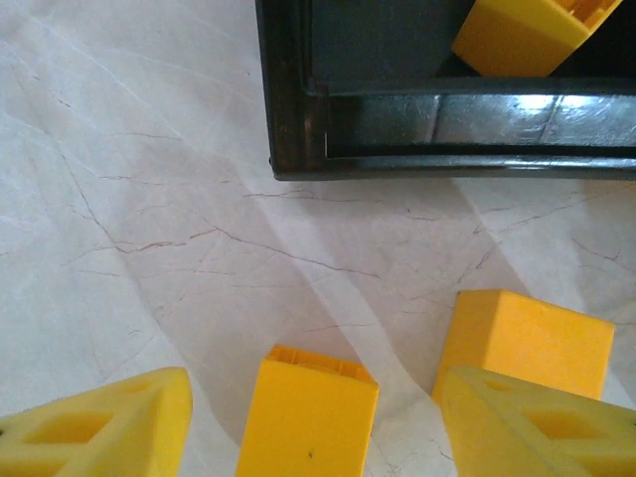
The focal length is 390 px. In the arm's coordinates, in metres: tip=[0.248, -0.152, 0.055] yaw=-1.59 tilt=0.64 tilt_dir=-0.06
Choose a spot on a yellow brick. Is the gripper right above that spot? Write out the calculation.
Yellow brick: pixel (307, 412)
Where the gripper would land: (314, 382)
Offset right in the picture ≈ -0.002 m
Offset up in the picture ≈ -0.008 m
Picture right, in the arm's axes = (cos(yaw), sin(yaw)) = (cos(-1.59), sin(-1.59)) = (-0.019, -1.000)
Picture up, in the arm's axes = (-sin(yaw), cos(yaw)) = (1.000, -0.019)
Move = offset right · picture right + offset up · picture up = -0.002 · (-0.019, -1.000) + (-0.008) · (1.000, -0.019) = (-0.008, 0.002) m
Goal = tip + move = (0.248, -0.152) + (-0.008, 0.002) = (0.240, -0.150) m
Length of the move = √((-0.008)² + 0.002²) = 0.008 m
Lined up (within 0.02 m)? 0.008 < 0.02, so yes
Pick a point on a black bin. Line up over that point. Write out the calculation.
Black bin: pixel (289, 100)
Where the gripper would land: (314, 382)
Offset right in the picture ≈ -0.006 m
Offset up in the picture ≈ 0.068 m
Picture right, in the arm's axes = (cos(yaw), sin(yaw)) = (cos(-1.59), sin(-1.59)) = (-0.019, -1.000)
Picture up, in the arm's axes = (-sin(yaw), cos(yaw)) = (1.000, -0.019)
Move = offset right · picture right + offset up · picture up = -0.006 · (-0.019, -1.000) + 0.068 · (1.000, -0.019) = (0.068, 0.005) m
Goal = tip + move = (0.248, -0.152) + (0.068, 0.005) = (0.316, -0.147) m
Length of the move = √(0.068² + 0.005²) = 0.068 m
Lined up to begin with (within 0.02 m)? 0.068 ≥ 0.02, so no
